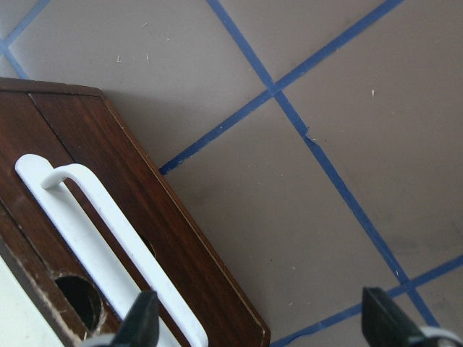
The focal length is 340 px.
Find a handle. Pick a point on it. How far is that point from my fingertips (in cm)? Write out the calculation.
Where the fingertips would meet: pixel (257, 295), depth ≈ 16.0 cm
Handle: pixel (44, 180), depth ≈ 22.4 cm
Forward = object depth − fingertip depth = 22.4 − 16.0 = 6.4 cm
Right of the fingertips ≈ -13.7 cm
Down from the fingertips ≈ -5.4 cm
Distance = √(forward² + right² + down²) = √(6.4² + (-13.7)² + (-5.4)²) = 16.1 cm
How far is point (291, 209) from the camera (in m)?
0.358
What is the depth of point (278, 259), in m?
0.371
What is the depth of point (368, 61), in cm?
31.6
